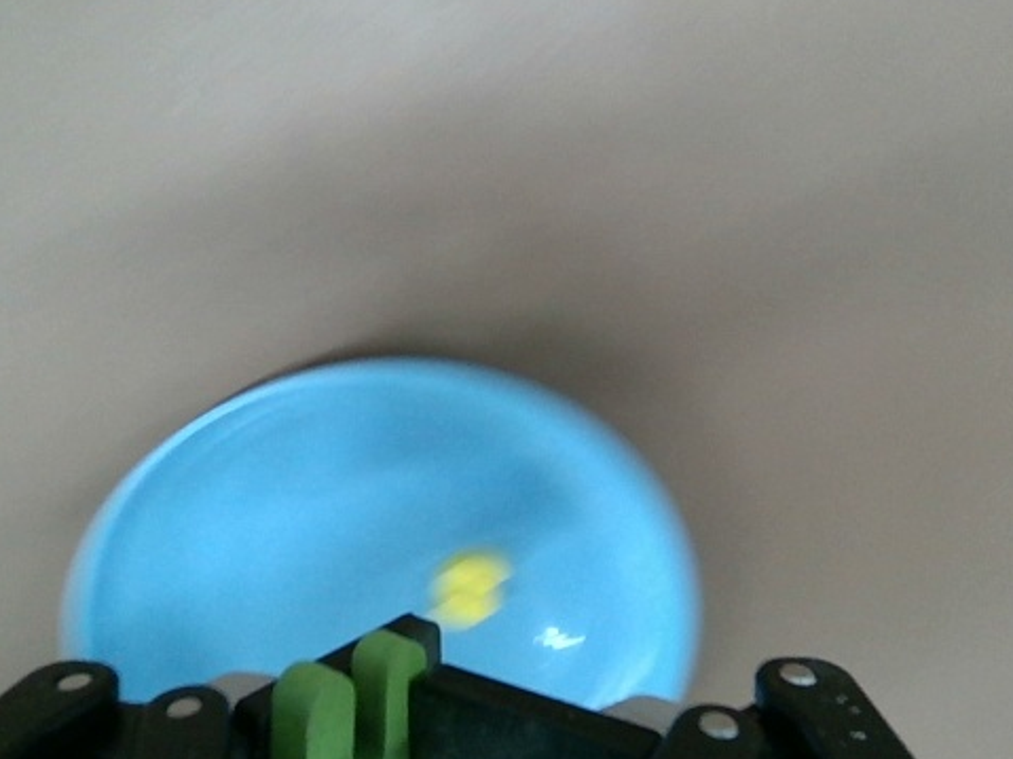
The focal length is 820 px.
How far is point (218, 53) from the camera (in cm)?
23.3
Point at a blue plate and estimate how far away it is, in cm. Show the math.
Location: (352, 495)
Edge pixels: (91, 525), (683, 536)
Apparent size = √((683 - 91)² + (536 - 525)²) = 592 px
True size ≈ 18.2 cm
Depth = focal length · true size / apparent size = 820 · 18.2 / 592 = 25.2 cm
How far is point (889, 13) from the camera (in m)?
0.241
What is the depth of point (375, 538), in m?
0.274
